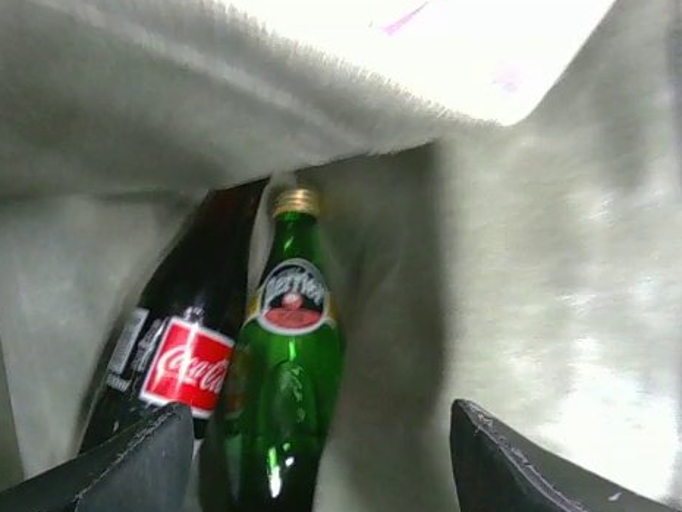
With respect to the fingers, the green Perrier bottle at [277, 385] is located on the left.
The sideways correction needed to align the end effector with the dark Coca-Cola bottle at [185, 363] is 71 mm left.
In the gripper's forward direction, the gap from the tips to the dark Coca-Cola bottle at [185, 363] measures 104 mm.
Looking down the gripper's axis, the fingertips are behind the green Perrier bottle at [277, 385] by 95 mm.
